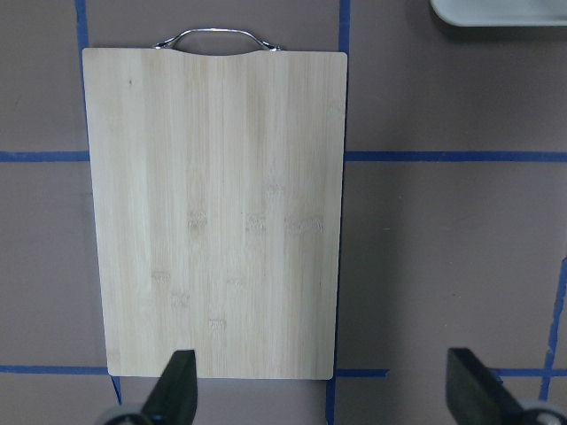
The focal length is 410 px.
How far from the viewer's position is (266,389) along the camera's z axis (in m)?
0.457

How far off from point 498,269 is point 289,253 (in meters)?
0.216

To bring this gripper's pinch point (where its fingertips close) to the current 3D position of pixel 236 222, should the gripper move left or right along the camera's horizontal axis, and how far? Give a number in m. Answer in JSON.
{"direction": "left", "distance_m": 0.062}

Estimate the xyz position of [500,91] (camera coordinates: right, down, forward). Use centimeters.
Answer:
(20.2, -11.6, 38.7)

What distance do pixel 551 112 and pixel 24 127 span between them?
20.02 inches

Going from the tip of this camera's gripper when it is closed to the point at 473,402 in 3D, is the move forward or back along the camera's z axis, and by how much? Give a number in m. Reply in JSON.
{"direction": "back", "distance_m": 0.036}

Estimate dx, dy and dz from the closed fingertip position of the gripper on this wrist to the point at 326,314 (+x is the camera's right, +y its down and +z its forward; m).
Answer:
(0.030, 0.047, 0.267)

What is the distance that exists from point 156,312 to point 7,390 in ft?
0.686

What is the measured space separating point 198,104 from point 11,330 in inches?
12.69

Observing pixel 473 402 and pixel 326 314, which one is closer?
pixel 473 402

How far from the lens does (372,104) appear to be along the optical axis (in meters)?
0.392

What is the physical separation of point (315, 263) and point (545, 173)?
0.790ft

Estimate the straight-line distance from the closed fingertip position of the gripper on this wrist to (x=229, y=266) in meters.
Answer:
0.264

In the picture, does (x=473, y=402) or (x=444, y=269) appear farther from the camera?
(x=444, y=269)

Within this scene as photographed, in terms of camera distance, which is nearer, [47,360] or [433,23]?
[433,23]

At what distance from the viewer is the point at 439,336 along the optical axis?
1.447 ft

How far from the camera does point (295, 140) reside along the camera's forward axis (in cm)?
38.9

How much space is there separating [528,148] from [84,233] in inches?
17.70

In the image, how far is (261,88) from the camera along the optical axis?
14.98 inches

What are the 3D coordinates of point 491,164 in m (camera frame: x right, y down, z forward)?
(0.200, -0.049, 0.401)

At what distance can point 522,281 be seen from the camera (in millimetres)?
424

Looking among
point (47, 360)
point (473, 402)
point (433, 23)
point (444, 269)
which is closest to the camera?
point (473, 402)

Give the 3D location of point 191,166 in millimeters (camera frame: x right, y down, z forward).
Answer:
(-90, -46, 395)

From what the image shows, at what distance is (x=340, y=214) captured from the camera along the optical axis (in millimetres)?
406

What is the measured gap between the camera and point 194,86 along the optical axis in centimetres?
38.1

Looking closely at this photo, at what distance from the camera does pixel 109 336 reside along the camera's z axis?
0.434 m

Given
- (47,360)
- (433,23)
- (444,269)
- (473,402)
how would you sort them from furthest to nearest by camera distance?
(47,360), (444,269), (433,23), (473,402)
